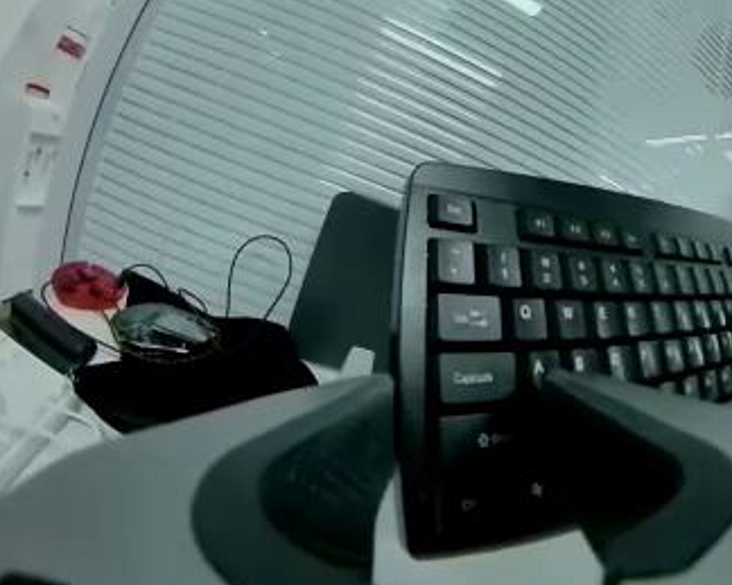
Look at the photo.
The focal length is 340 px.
The spot at (715, 211): less than 0.3 metres from camera? Write 1 for yes and 0 for no. -> 0
Can you tell how far the spot at (473, 504) is from the camera in meters? -> 0.089 metres
Judging by depth only, is the spot at (441, 213) nearer to the viewer than the spot at (240, 299)? Write 1 for yes and 0 for no. -> 1
How far is the spot at (373, 77) located from the spot at (473, 504) in meters? -> 0.458 metres
need distance the spot at (480, 57) to the spot at (358, 276)
I need it in meters. -> 0.354 metres
What's the camera depth reading for the spot at (373, 77) in meters? -> 0.396 metres
What's the depth of the spot at (480, 57) in this frame in meters? -> 0.387 metres
